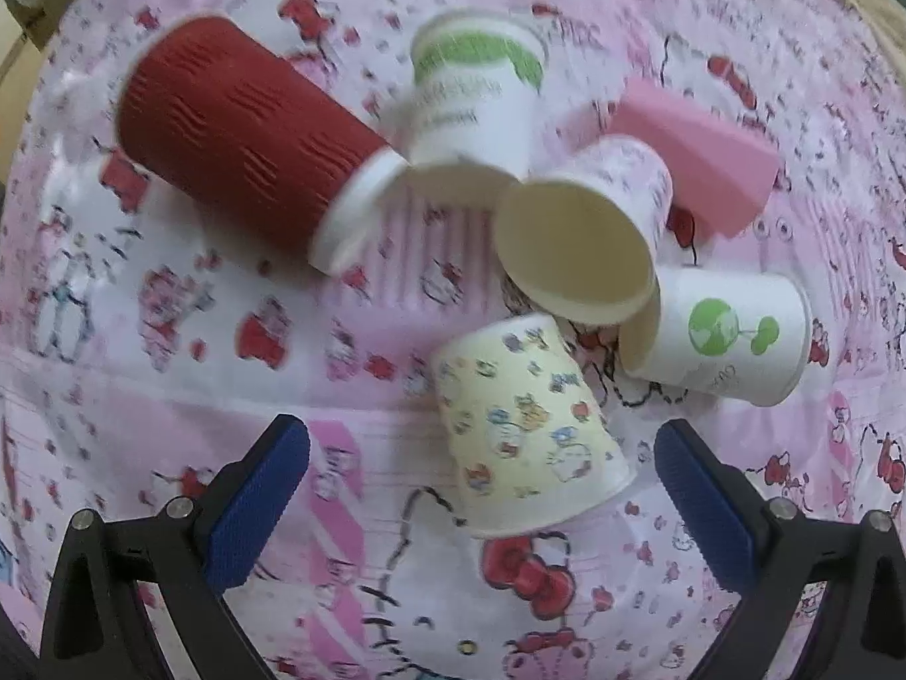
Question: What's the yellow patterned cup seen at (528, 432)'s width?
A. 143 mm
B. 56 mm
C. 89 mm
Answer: B. 56 mm

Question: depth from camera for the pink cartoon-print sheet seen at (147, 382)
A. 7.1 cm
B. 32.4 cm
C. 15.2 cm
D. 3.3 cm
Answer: C. 15.2 cm

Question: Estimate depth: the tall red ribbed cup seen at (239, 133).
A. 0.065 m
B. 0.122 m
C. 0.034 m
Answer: B. 0.122 m

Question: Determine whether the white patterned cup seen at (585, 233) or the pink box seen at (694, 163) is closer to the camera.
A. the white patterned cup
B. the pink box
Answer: A. the white patterned cup

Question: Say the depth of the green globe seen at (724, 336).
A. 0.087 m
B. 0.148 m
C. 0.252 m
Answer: B. 0.148 m

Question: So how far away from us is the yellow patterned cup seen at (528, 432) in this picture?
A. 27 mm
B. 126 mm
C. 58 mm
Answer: B. 126 mm

